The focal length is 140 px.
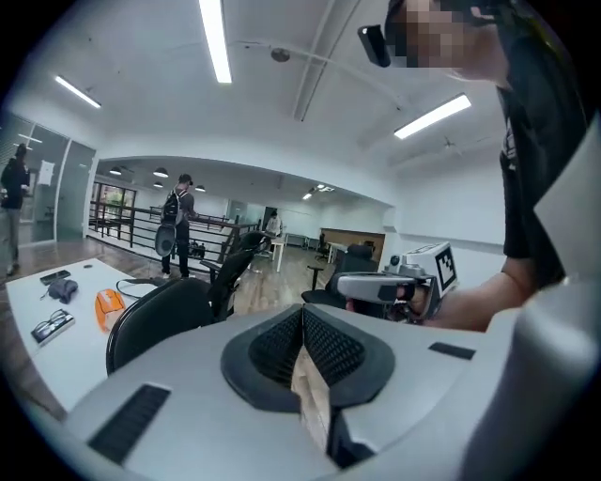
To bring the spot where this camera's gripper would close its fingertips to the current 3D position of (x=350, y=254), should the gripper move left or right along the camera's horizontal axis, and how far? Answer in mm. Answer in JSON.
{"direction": "right", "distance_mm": 681}

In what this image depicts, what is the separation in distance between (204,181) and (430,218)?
6.739 m

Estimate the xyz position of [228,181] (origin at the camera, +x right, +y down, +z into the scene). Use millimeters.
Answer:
(-2552, -1967, 4653)

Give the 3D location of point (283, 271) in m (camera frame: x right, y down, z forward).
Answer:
(-0.403, 0.902, 3.476)

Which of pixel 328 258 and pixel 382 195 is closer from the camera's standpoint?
pixel 382 195

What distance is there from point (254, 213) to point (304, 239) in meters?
2.191

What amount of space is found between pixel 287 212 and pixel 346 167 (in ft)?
9.907

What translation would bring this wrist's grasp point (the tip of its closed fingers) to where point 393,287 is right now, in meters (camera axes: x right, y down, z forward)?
(0.113, 0.013, 0.045)

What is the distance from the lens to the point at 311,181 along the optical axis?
280.5 cm

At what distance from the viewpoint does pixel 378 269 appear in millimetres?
3619

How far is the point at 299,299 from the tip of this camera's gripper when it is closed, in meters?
2.321

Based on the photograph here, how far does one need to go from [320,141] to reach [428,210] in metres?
2.740

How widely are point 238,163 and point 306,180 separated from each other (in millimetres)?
1366

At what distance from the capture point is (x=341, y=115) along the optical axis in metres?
2.184

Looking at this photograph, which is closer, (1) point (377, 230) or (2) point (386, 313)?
(2) point (386, 313)

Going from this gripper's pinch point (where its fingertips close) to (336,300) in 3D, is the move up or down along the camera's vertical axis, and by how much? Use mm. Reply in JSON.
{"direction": "down", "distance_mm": 674}

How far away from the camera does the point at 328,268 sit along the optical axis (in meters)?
4.576

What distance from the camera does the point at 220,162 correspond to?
2376mm

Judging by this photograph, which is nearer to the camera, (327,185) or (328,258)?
(327,185)

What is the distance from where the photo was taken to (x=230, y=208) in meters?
4.895

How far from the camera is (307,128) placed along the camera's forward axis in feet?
8.507

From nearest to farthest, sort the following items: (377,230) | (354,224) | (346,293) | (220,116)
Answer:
(346,293), (220,116), (377,230), (354,224)

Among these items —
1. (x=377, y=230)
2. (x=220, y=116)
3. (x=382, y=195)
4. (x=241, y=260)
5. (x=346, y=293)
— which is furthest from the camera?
(x=377, y=230)

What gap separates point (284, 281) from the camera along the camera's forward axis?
287.3 centimetres

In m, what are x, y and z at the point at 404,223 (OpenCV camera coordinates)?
(2.554, -0.314, 2.988)

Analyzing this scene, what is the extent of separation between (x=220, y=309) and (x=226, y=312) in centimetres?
6.3

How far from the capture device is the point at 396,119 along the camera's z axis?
1816mm
